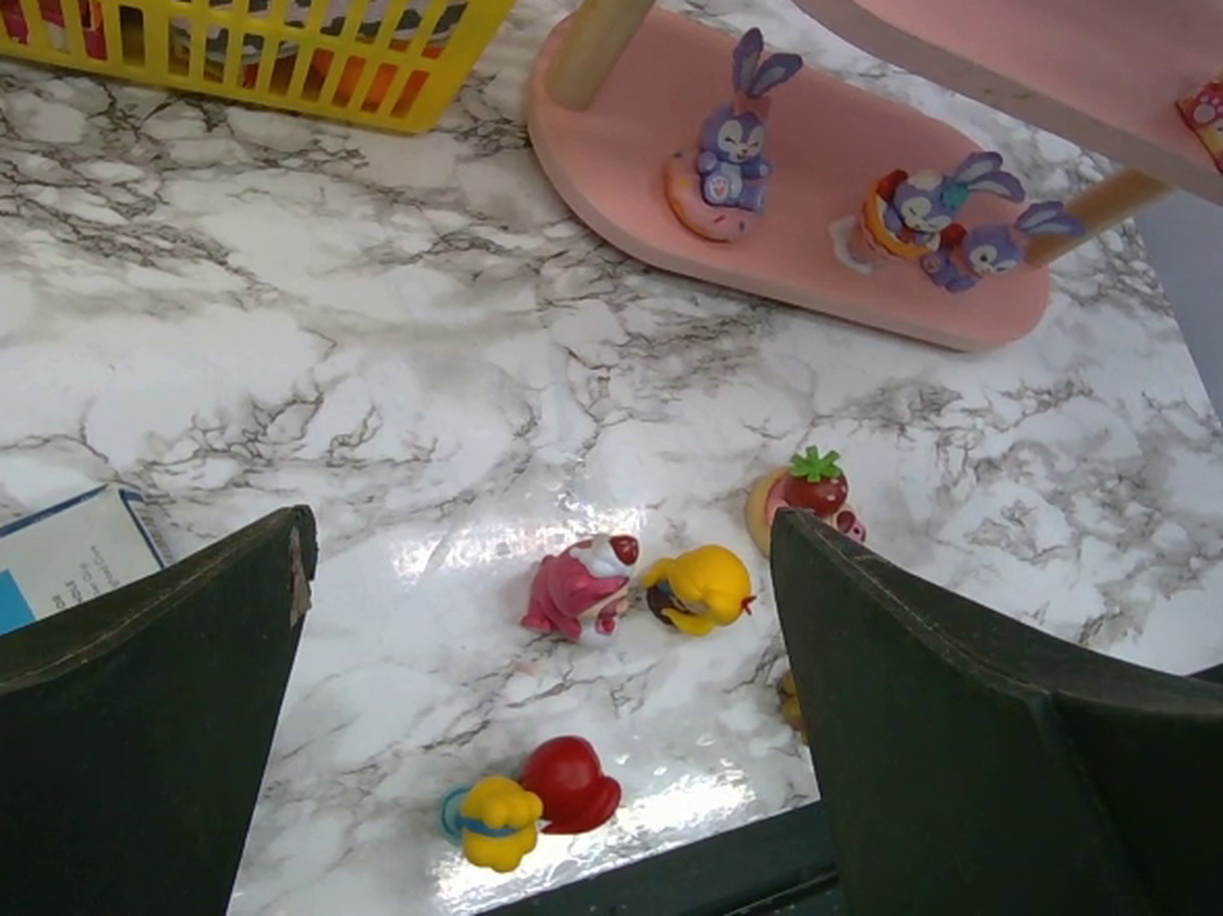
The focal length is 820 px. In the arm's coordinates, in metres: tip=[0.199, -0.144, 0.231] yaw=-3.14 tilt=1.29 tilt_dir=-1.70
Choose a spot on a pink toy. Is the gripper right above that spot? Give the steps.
Pink toy: pixel (580, 584)
Spot straight below the gripper: (349, 656)
Offset right in the picture ≈ 0.082 m
Offset up in the picture ≈ 0.027 m
Picture right, in the arm's axes = (cos(yaw), sin(yaw)) = (cos(-3.14), sin(-3.14)) = (-1.000, -0.002)
Picture up, in the arm's axes = (-sin(yaw), cos(yaw)) = (0.002, -1.000)
Move = offset right × picture right + offset up × picture up = 0.082 × (-1.000, -0.002) + 0.027 × (0.002, -1.000) = (-0.082, -0.027) m
Goal = tip + move = (0.199, -0.144) + (-0.082, -0.027) = (0.117, -0.171) m
Distance to move = √((-0.082)² + (-0.027)²) = 0.086 m
Lined up (within 0.02 m)? 0.086 ≥ 0.02, so no
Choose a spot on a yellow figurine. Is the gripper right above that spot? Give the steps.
Yellow figurine: pixel (700, 588)
Spot straight below the gripper: (349, 656)
Offset right in the picture ≈ 0.142 m
Offset up in the picture ≈ 0.030 m
Picture right, in the arm's axes = (cos(yaw), sin(yaw)) = (cos(-3.14), sin(-3.14)) = (-1.000, -0.002)
Picture up, in the arm's axes = (-sin(yaw), cos(yaw)) = (0.002, -1.000)
Move = offset right × picture right + offset up × picture up = 0.142 × (-1.000, -0.002) + 0.030 × (0.002, -1.000) = (-0.142, -0.030) m
Goal = tip + move = (0.199, -0.144) + (-0.142, -0.030) = (0.057, -0.174) m
Distance to move = √((-0.142)² + (-0.030)²) = 0.145 m
Lined up (within 0.02 m)? 0.145 ≥ 0.02, so no
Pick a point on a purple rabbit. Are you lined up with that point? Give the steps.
Purple rabbit: pixel (731, 167)
Spot straight below the gripper: (349, 656)
Offset right in the picture ≈ 0.167 m
Offset up in the picture ≈ 0.256 m
Picture right, in the arm's axes = (cos(yaw), sin(yaw)) = (cos(-3.14), sin(-3.14)) = (-1.000, -0.002)
Picture up, in the arm's axes = (-sin(yaw), cos(yaw)) = (0.002, -1.000)
Move = offset right × picture right + offset up × picture up = 0.167 × (-1.000, -0.002) + 0.256 × (0.002, -1.000) = (-0.166, -0.256) m
Goal = tip + move = (0.199, -0.144) + (-0.166, -0.256) = (0.033, -0.400) m
Distance to move = √((-0.166)² + (-0.256)²) = 0.305 m
Lined up (within 0.02 m)? 0.305 ≥ 0.02, so no
